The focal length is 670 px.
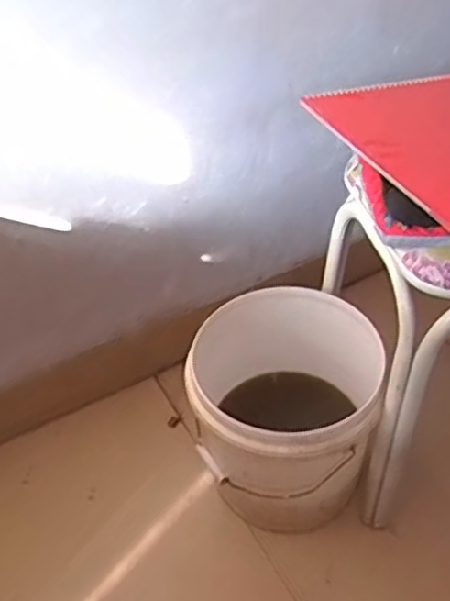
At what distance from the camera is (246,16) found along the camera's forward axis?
858 mm

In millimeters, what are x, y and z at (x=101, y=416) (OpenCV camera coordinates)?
(-205, 191, 1142)

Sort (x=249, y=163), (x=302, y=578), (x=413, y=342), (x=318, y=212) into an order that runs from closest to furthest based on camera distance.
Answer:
1. (x=413, y=342)
2. (x=302, y=578)
3. (x=249, y=163)
4. (x=318, y=212)

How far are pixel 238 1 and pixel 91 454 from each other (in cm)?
70.8

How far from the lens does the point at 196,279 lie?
3.663 feet

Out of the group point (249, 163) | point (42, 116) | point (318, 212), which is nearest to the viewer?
point (42, 116)

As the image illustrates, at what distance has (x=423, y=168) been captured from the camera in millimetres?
1133

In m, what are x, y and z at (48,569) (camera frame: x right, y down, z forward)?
(-0.244, 0.372, 0.962)

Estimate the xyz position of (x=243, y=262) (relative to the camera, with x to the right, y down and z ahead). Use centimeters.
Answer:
(3.2, -6.5, 114.7)

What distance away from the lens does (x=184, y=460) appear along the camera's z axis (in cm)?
108.0

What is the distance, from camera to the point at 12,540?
0.989 metres

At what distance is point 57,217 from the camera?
36.46 inches

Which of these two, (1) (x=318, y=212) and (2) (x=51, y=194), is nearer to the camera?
(2) (x=51, y=194)

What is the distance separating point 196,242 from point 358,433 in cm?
41.2

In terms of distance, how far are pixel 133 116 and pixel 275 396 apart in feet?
1.488

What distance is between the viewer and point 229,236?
1103 mm

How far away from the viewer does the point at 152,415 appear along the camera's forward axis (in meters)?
1.135

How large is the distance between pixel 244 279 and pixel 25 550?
0.535m

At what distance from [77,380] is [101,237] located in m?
0.279

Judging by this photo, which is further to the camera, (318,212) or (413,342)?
(318,212)

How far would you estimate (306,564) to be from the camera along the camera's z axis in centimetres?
94.9

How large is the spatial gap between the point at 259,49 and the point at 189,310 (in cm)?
44.4

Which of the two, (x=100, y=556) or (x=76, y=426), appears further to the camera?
(x=76, y=426)
